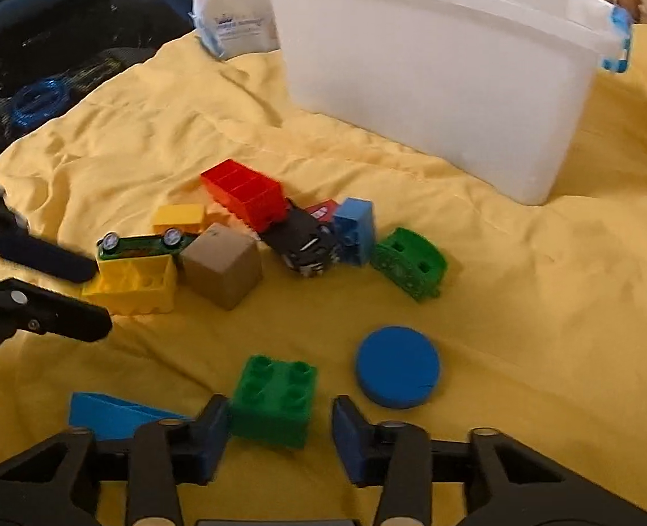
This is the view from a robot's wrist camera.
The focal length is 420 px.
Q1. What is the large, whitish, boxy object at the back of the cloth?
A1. It is a translucent white plastic storage bin.

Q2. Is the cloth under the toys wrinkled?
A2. Yes, it is.

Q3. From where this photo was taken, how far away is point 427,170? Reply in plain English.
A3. Point 427,170 appears at a camera distance of 287 mm.

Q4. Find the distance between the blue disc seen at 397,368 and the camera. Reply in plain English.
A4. The estimated depth of the blue disc seen at 397,368 from the camera is 185 mm.

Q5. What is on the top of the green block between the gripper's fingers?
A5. It has raised round studs on its top.

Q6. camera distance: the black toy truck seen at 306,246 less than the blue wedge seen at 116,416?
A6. No.

